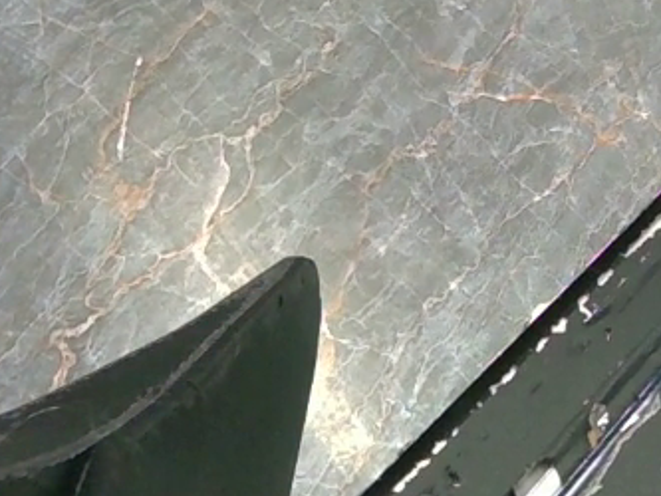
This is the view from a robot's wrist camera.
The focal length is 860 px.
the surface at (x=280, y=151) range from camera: 30.8 centimetres
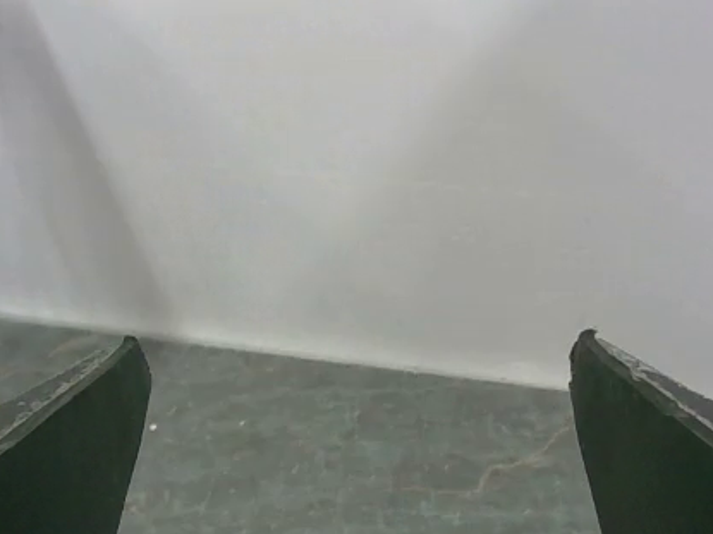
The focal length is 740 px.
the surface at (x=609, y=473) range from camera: 12.7 centimetres
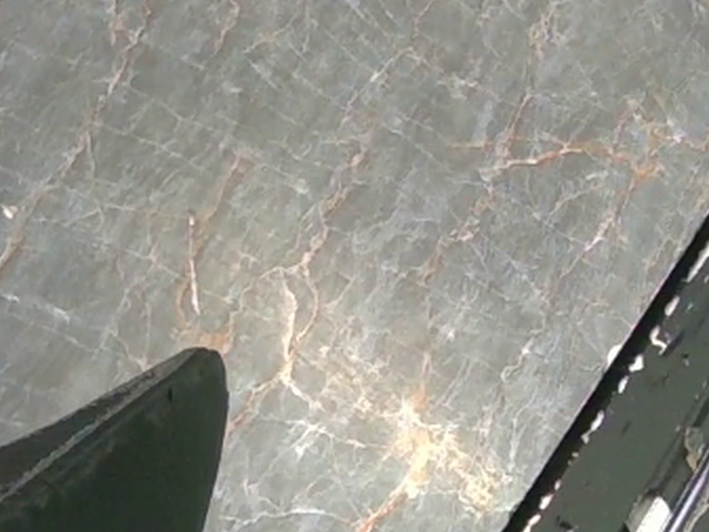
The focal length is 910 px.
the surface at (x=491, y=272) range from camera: 36.8 centimetres
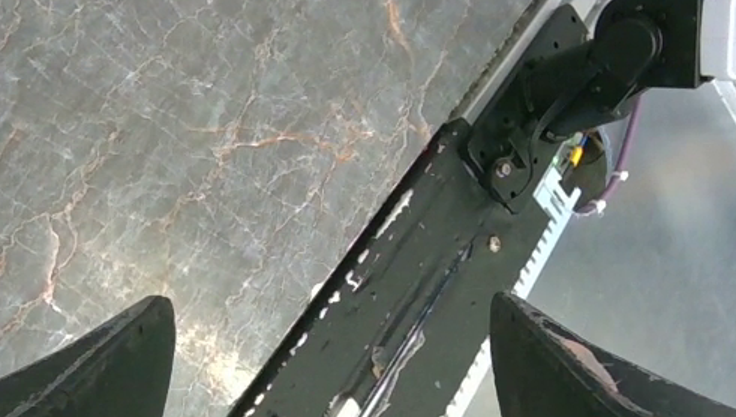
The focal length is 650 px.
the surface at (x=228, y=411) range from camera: 33.6 centimetres
